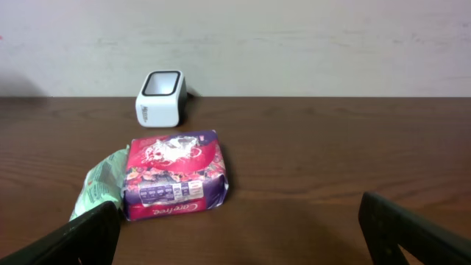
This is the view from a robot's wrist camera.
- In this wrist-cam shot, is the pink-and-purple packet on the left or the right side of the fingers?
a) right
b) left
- b) left
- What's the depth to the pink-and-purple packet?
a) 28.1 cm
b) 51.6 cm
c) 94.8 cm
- a) 28.1 cm
